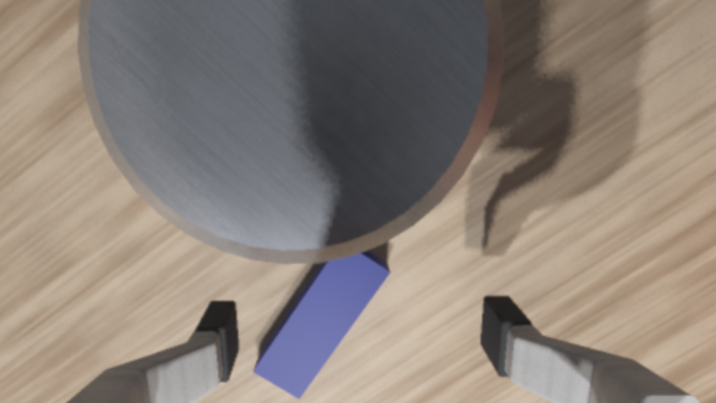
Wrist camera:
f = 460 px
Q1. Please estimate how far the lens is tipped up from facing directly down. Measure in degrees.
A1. 11

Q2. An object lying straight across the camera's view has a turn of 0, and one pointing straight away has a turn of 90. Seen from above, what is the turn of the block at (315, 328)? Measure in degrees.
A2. 56

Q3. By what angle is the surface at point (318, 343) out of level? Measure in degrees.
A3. 0

